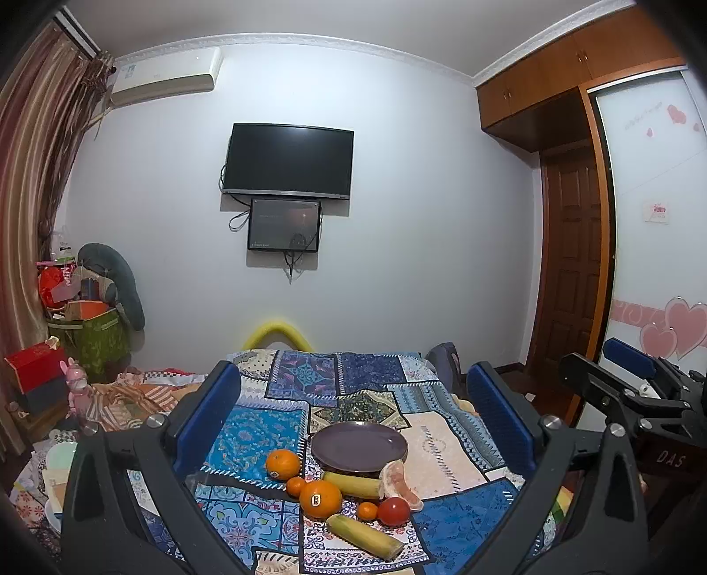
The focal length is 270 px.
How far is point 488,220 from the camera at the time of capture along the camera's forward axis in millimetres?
1844

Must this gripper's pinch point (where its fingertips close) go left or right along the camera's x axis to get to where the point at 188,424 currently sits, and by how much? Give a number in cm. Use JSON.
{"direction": "left", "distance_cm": 5.7}

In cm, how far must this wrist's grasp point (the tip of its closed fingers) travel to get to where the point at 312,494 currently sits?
33.0

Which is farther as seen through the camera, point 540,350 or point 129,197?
point 540,350

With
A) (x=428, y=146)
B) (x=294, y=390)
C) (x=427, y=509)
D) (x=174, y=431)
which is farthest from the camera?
(x=428, y=146)

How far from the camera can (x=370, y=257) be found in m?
1.639

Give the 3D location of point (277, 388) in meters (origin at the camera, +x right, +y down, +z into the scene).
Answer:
(-0.209, 0.279, 0.681)

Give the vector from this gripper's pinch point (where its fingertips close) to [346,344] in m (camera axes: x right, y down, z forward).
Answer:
(-0.051, 0.330, 1.537)

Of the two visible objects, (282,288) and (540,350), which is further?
(540,350)

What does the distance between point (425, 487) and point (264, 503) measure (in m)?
0.278

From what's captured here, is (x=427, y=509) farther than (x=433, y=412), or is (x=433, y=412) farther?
(x=433, y=412)

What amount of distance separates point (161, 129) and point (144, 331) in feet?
4.255

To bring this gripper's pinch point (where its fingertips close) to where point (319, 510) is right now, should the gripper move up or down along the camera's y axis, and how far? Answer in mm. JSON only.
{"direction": "down", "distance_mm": 292}

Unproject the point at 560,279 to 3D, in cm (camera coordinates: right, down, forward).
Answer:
(166.7, -4.7, 174.5)

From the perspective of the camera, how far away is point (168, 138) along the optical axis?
121.9 cm

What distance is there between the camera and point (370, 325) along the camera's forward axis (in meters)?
1.691

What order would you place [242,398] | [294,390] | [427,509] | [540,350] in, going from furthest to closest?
[540,350] > [294,390] > [242,398] > [427,509]

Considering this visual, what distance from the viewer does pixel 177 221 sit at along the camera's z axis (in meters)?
1.318

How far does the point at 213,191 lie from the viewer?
135.7 cm

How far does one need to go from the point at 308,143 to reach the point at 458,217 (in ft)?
3.658

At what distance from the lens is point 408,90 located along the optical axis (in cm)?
156.3

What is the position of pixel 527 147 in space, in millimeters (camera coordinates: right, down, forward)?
(1530, -1225, 1818)

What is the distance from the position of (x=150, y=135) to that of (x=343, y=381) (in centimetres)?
183.9

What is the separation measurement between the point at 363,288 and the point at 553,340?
165.1 cm

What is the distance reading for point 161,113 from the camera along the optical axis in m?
1.169

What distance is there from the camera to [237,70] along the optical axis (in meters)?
1.256

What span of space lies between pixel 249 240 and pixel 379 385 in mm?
1036
